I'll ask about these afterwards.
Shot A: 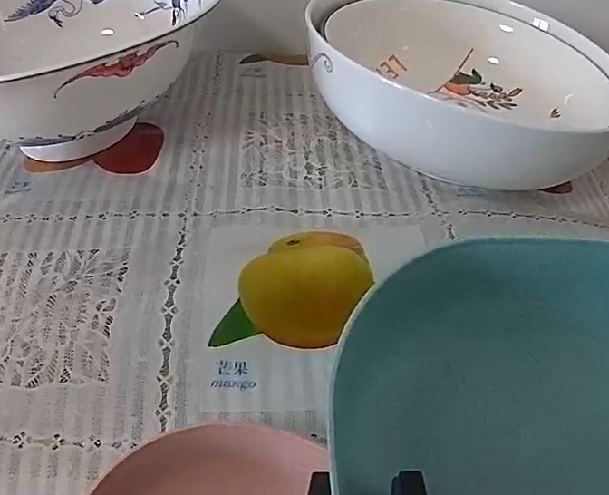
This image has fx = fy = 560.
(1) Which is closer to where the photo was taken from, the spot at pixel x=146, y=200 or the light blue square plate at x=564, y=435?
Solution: The light blue square plate at x=564, y=435
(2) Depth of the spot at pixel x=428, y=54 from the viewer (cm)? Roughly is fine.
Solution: 37cm
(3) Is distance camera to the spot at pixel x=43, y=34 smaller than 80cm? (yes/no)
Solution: Yes
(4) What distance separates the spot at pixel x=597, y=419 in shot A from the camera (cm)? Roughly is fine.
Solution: 14cm
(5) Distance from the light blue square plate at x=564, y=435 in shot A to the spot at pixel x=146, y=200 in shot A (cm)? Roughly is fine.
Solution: 22cm
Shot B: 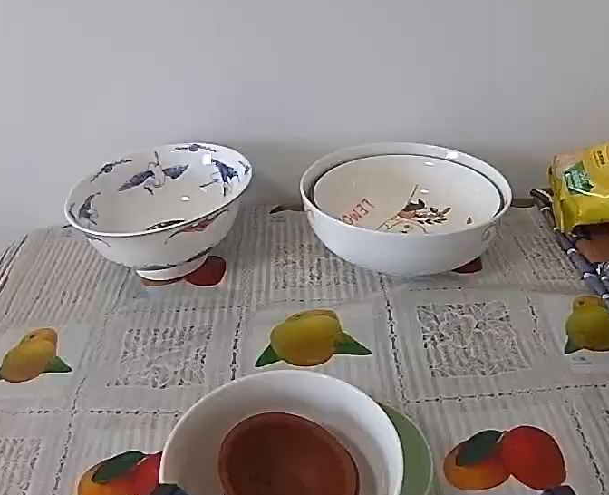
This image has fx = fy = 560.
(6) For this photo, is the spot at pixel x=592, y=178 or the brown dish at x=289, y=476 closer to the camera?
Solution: The brown dish at x=289, y=476
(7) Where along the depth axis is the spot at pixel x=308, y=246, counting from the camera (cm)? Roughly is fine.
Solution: 56cm
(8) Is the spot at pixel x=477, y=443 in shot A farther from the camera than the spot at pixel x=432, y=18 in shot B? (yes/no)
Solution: No
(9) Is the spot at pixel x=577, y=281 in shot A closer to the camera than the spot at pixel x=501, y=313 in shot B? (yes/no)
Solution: Yes
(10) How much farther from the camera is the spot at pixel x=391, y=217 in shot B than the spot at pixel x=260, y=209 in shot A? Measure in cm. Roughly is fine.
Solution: 30cm
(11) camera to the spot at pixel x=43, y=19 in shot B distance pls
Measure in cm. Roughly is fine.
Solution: 53cm
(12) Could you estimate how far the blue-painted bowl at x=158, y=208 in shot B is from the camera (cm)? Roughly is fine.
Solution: 59cm
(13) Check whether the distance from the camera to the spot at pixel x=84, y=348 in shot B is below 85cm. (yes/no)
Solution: Yes
